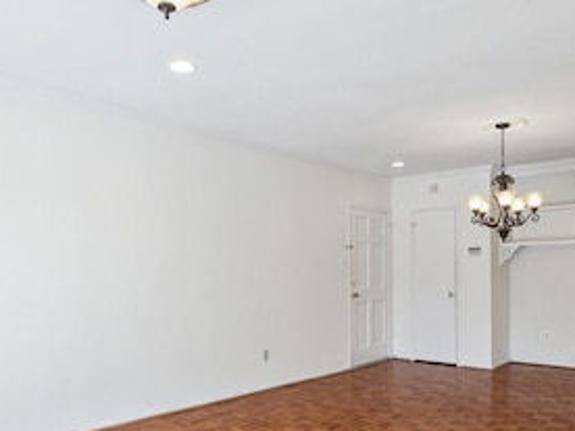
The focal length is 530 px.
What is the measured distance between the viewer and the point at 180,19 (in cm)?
276

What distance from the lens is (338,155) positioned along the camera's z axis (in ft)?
18.9

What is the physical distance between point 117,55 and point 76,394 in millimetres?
2370

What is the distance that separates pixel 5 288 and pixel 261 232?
8.19ft

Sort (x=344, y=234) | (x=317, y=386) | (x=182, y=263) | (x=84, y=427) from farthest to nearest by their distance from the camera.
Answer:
(x=344, y=234) → (x=317, y=386) → (x=182, y=263) → (x=84, y=427)

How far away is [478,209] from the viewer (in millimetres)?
5034

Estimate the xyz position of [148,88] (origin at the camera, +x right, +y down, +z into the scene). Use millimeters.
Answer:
(-956, -847, 3781)

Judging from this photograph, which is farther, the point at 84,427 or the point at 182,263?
the point at 182,263

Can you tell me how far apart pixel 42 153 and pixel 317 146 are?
2.59 m

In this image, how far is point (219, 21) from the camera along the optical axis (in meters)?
2.78

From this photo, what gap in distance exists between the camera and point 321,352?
591 centimetres

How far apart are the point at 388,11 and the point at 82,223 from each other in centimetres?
259

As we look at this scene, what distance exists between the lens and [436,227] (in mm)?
6753

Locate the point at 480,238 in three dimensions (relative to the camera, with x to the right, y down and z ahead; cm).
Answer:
(231, 31, 634)

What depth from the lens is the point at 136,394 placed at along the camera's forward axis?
4.11 m

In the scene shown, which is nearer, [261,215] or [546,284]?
[261,215]

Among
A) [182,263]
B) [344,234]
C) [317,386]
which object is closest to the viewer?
[182,263]

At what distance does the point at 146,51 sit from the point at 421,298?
16.0 feet

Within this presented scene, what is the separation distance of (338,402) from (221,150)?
259 centimetres

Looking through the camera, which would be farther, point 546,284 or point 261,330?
point 546,284

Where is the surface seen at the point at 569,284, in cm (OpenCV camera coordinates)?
(337, 86, 625)

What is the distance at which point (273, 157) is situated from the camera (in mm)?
5614

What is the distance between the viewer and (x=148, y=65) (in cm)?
337
